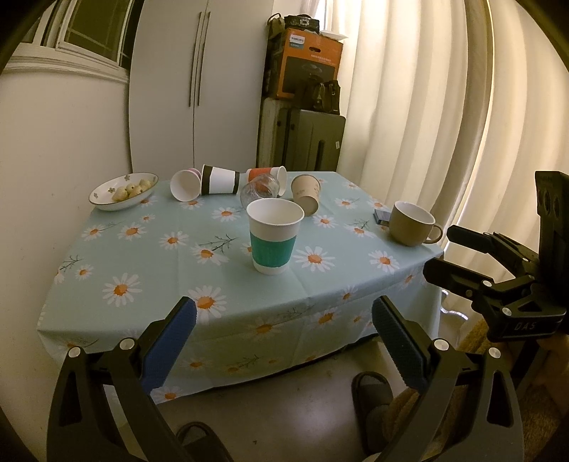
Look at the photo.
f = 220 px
Between the floral tablecloth and the beige paper cup, the nearer to the camera turns out to be the floral tablecloth.
Width-wise, the beige paper cup comes in at 2 inches.
Out of the brown mug and the small dark box, the one further from the camera is the small dark box.
The estimated distance from the floral tablecloth at (149, 248) to the brown mug at (408, 223) is 19 inches.
